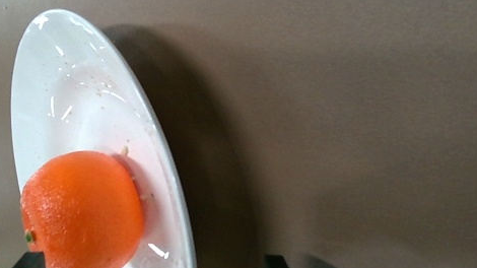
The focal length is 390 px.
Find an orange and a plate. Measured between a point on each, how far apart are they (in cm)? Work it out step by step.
Orange: pixel (80, 201), depth ≈ 19.9 cm
Plate: pixel (77, 95), depth ≈ 26.1 cm
Gap across the image ≈ 6.1 cm
Depth gap = 26.1 - 19.9 = 6.2 cm
Total distance = √(gap across the image² + depth gap²) = √(6.1² + 6.2²) = 8.7 cm
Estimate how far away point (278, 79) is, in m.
0.148
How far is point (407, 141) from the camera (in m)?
0.115
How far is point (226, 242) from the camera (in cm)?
18.6
